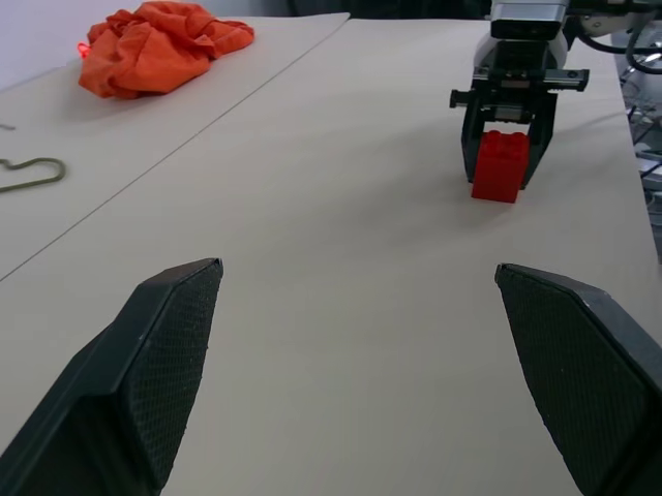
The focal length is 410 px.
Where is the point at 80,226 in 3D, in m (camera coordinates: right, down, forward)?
(-0.207, -0.019, 0.335)

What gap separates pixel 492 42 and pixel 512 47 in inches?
0.70

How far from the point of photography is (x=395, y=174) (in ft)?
1.12

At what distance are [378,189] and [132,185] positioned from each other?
227 mm

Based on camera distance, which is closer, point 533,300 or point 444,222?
point 533,300

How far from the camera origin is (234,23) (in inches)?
26.67

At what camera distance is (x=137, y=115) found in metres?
0.51

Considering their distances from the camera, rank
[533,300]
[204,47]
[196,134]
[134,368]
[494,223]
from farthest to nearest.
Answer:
[204,47] > [196,134] > [494,223] > [533,300] > [134,368]

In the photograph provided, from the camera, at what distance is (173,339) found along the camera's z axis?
0.232ft

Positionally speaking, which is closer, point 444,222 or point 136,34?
point 444,222

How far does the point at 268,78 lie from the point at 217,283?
0.54m

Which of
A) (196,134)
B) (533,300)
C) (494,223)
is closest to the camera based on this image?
(533,300)

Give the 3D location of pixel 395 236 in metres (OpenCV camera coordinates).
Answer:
(0.044, -0.009, 0.280)

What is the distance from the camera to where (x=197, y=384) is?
8.4cm

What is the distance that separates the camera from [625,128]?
14.46 inches

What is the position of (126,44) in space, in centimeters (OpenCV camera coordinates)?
(-27.1, -27.2, 53.6)

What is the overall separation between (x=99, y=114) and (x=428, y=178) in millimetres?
449

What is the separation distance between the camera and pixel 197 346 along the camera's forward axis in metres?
0.08

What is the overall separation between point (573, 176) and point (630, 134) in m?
0.10

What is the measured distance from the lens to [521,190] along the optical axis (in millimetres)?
306

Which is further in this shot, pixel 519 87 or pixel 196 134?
pixel 196 134

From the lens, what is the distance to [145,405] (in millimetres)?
61

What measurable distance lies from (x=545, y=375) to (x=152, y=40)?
2.039 feet
